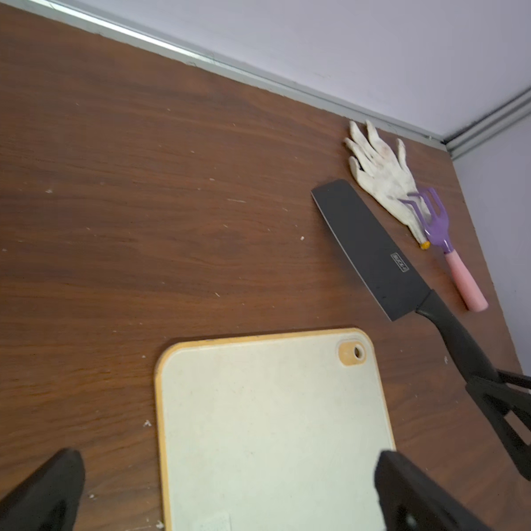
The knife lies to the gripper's right.
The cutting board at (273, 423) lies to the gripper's right.
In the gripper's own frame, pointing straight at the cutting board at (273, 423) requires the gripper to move down.
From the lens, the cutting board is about 272 mm away.
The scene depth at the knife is 341 mm.
